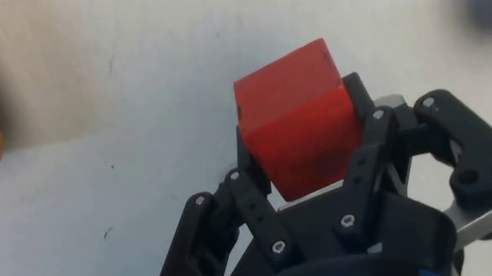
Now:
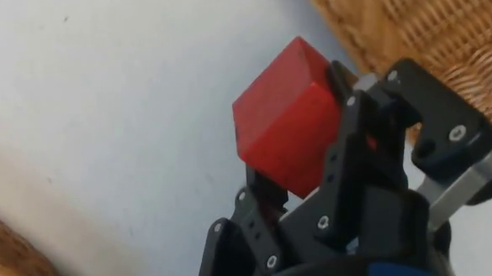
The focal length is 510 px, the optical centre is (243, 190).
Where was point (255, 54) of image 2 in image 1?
out of view
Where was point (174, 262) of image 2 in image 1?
[146, 124]
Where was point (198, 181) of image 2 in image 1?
[224, 23]
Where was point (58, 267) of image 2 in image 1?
out of view
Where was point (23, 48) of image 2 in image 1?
out of view
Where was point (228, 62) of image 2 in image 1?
out of view
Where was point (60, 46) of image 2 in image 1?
out of view
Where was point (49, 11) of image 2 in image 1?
out of view
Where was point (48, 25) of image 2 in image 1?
out of view
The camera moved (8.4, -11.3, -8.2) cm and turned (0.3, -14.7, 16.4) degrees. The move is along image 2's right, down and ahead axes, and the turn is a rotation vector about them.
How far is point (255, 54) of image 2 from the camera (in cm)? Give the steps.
Same point in image 1: out of view, so can't triangulate
Estimated depth ≈ 36.7 cm
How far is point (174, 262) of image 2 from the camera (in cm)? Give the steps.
Same point in image 1: (146, 124)
Lens distortion: small
Without the rotation = (146, 124) rotated by (-0.3, 14.7, -16.4) degrees = (262, 139)
Shift in y = 139 - 262 = -123 px
Pixels from centre = 139 - 190 = -51 px
Depth = (focal length * move down - pixels from centre * move ahead) / shift = (510 * (-11.3) - (-51) * (-8.2)) / (-123) = (-5763 - 418.2) / (-123) = -6181.2 / (-123) = 50.3 cm
